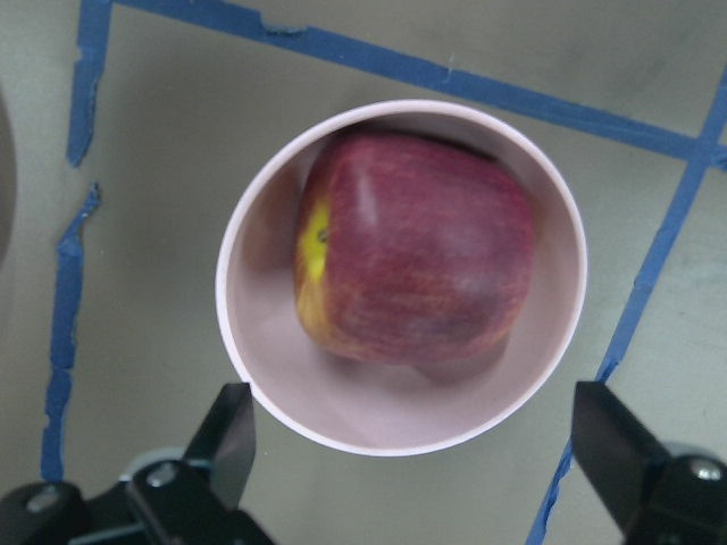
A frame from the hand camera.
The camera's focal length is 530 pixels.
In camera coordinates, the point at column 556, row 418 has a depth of 25.9 centimetres.
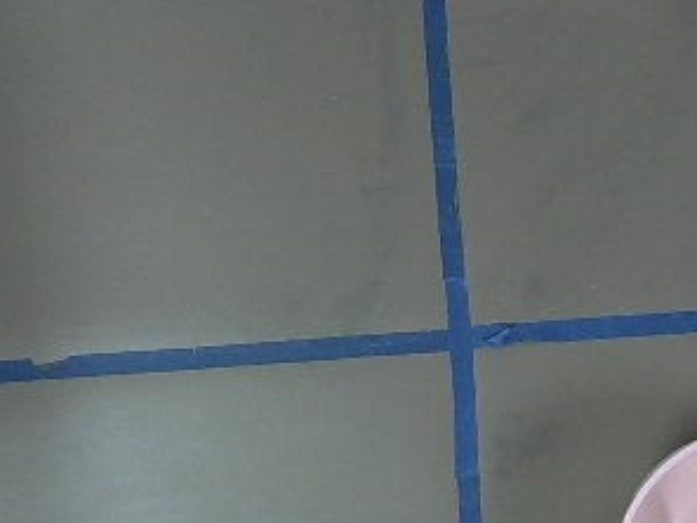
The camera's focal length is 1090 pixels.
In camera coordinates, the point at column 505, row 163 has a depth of 47.5 centimetres.
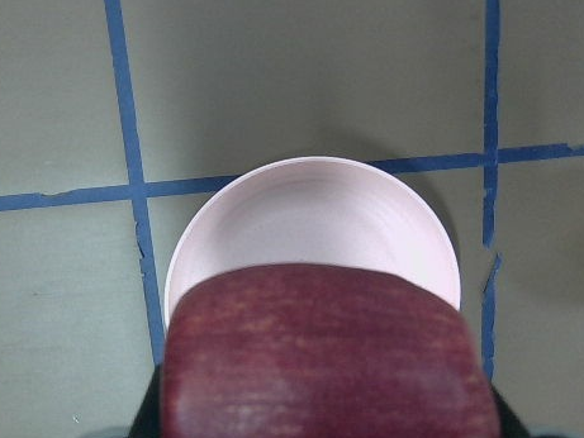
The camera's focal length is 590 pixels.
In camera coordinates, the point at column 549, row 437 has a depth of 11.0 centimetres.
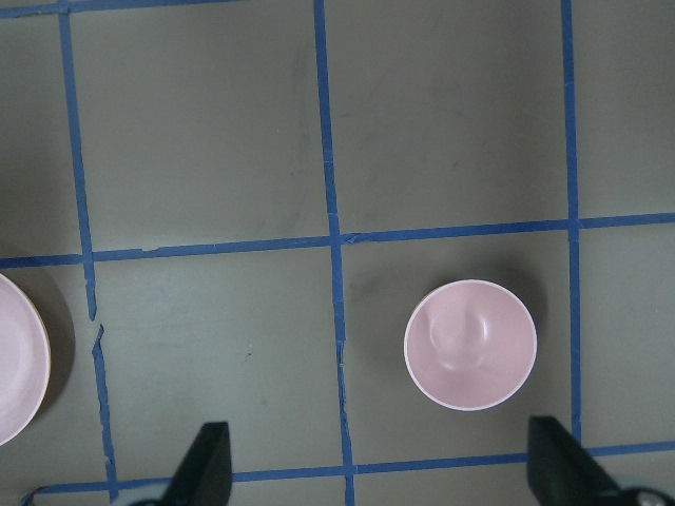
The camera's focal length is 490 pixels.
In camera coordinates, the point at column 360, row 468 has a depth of 49.9 centimetres.
